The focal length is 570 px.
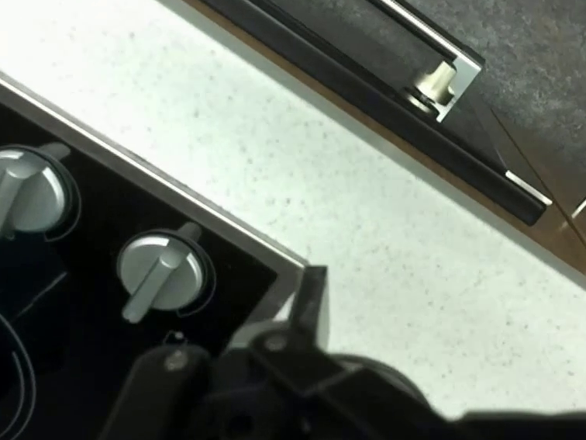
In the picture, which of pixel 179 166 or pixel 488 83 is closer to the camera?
pixel 179 166

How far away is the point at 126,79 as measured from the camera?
0.264 m

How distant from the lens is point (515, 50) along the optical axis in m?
1.042

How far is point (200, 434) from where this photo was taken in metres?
0.110

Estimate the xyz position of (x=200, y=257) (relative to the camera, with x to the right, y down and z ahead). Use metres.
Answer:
(-0.045, 0.018, 0.290)

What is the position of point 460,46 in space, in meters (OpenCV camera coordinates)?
(0.157, -0.163, 0.516)

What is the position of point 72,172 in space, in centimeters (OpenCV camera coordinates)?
(-10.2, -2.2, 28.4)

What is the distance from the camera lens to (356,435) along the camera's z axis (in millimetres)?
85

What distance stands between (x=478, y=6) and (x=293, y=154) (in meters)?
0.913

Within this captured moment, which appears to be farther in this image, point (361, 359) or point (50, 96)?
point (361, 359)

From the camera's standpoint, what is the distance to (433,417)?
0.085m

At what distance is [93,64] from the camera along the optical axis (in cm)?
26.4

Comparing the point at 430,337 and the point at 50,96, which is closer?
the point at 50,96

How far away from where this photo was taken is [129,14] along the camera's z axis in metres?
0.252

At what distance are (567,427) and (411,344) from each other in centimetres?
21.3

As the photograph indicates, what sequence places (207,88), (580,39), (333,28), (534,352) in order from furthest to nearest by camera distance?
(580,39) → (333,28) → (534,352) → (207,88)

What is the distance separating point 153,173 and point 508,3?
0.948 m

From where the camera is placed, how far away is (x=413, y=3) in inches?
41.23

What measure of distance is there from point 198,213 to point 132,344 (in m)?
0.089

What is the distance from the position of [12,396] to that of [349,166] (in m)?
0.237

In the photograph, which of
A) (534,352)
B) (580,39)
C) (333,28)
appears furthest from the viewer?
(580,39)

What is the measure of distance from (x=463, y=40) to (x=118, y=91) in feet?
3.051

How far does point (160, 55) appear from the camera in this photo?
0.257 m
